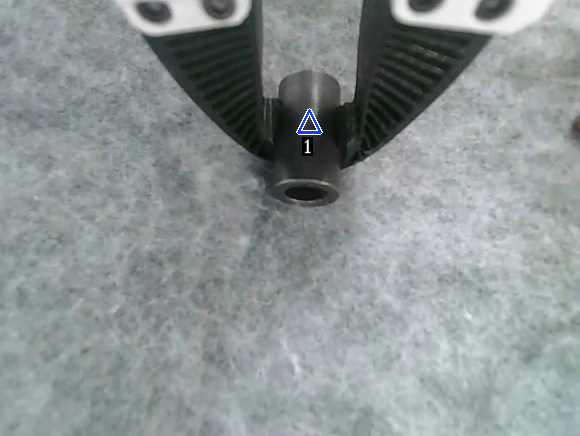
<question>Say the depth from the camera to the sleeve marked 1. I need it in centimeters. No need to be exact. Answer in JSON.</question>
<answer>{"result_cm": 11}</answer>
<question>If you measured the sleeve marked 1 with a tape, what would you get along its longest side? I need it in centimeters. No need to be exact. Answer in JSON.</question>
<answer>{"result_cm": 4}</answer>
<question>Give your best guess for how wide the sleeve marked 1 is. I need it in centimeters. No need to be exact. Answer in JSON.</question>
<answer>{"result_cm": 2}</answer>
